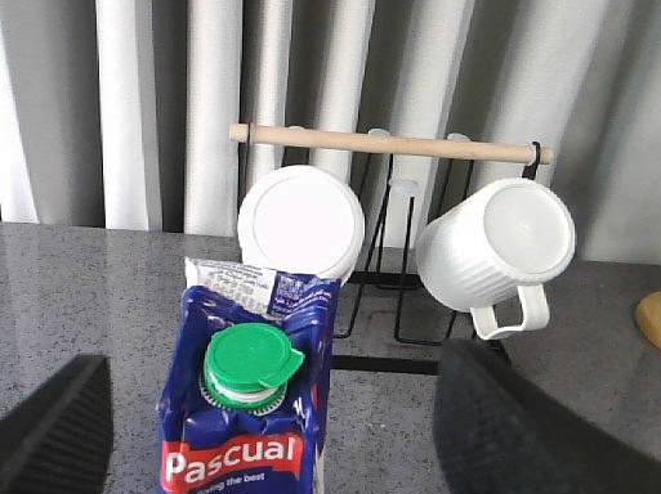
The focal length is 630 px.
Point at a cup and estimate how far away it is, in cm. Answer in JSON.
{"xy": [492, 250], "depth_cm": 41.6}
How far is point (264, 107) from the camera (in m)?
0.569
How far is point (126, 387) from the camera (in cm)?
46.7
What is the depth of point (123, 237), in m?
0.654
